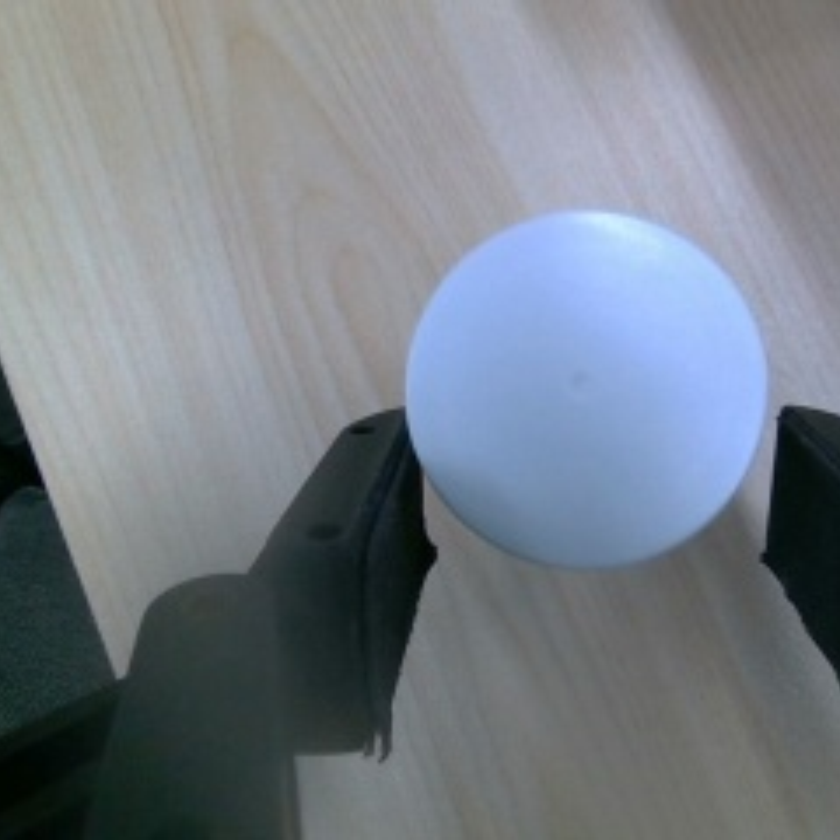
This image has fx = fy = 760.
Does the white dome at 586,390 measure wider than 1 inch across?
yes
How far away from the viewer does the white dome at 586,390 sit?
3.3 inches.
